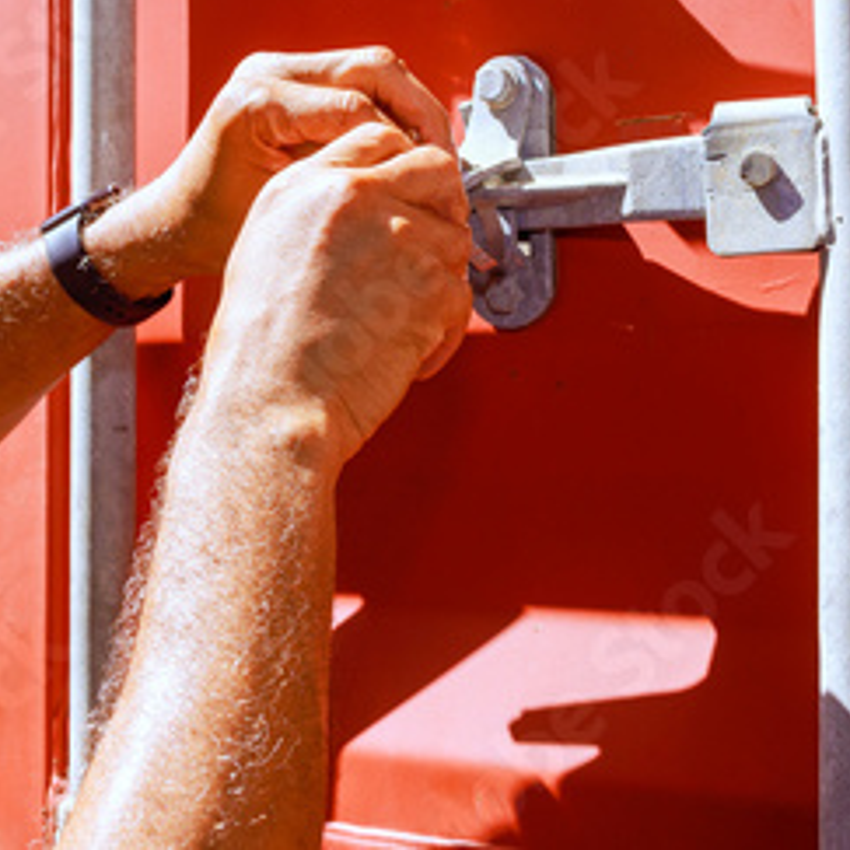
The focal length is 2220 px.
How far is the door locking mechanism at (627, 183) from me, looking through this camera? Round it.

90 cm

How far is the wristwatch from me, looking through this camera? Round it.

102 cm

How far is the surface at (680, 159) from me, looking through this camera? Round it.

89 cm

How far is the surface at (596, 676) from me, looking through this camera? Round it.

95 cm

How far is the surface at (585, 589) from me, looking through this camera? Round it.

96 cm

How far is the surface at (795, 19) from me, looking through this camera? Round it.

92 cm

